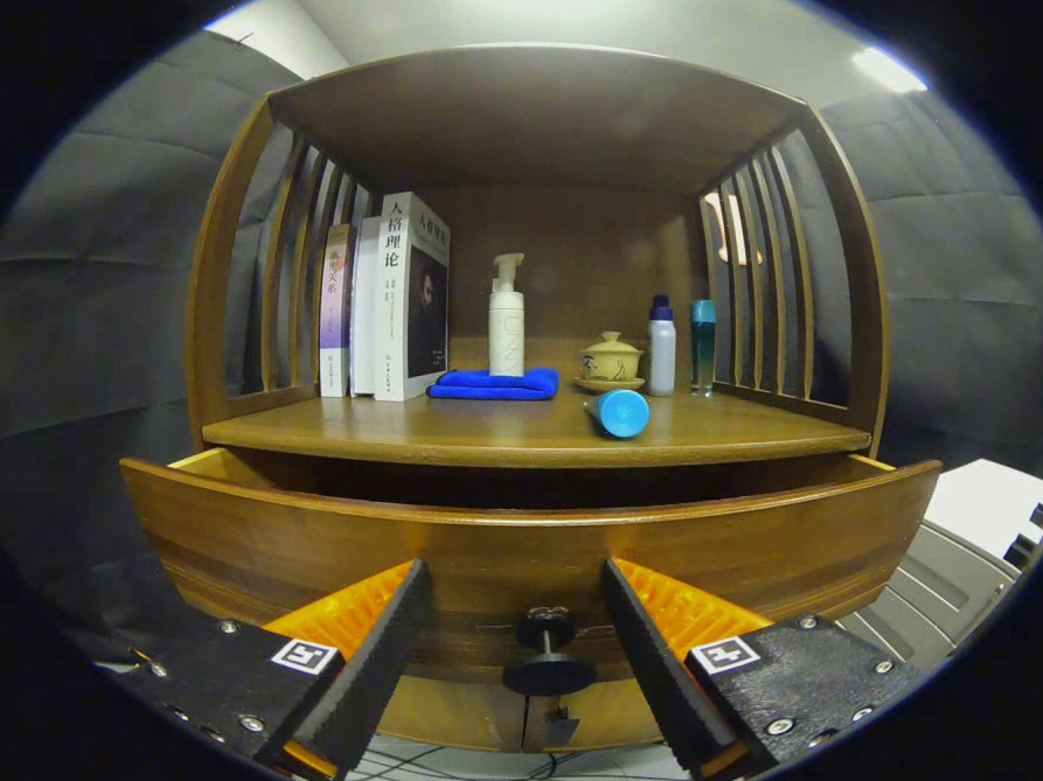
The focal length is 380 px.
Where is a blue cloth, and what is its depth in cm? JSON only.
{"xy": [461, 384], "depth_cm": 40.4}
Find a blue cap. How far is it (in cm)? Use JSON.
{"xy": [623, 410], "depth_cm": 22.4}
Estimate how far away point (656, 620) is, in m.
0.092
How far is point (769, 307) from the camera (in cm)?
35.6
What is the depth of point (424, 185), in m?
0.484
